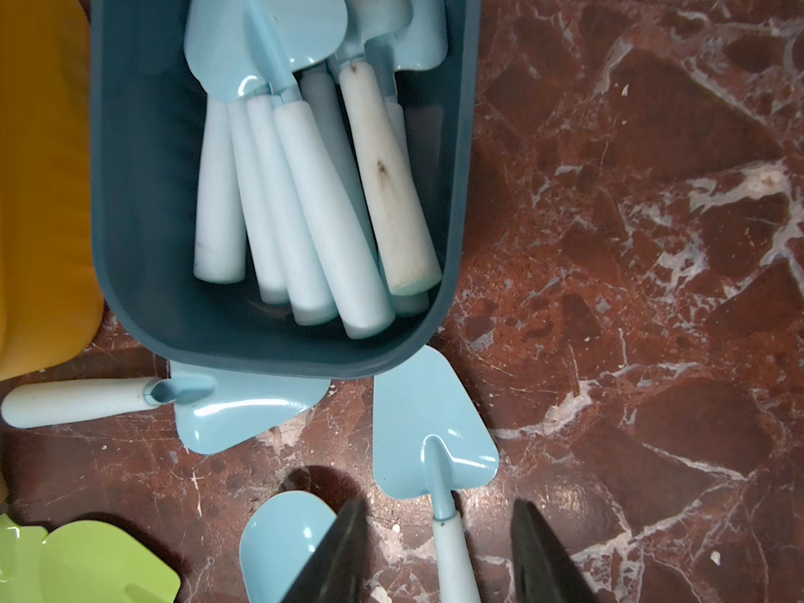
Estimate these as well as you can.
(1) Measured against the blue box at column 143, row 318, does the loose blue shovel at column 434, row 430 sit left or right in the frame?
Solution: right
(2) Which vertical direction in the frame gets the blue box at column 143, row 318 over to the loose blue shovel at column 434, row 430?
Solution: down
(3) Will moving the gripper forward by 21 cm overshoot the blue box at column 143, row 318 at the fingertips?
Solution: Yes
